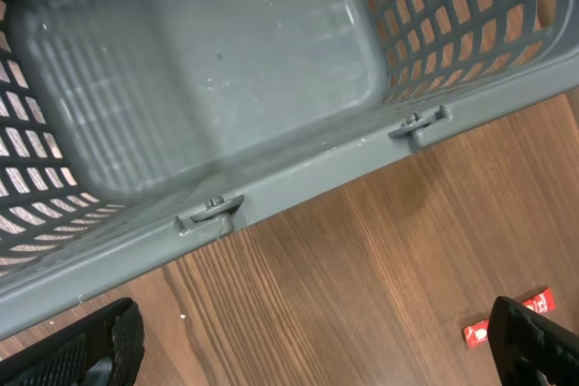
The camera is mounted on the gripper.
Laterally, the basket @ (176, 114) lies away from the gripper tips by 15.4 centimeters left.
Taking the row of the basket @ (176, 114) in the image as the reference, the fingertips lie below it.
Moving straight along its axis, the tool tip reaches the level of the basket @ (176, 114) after 31.0 centimeters.
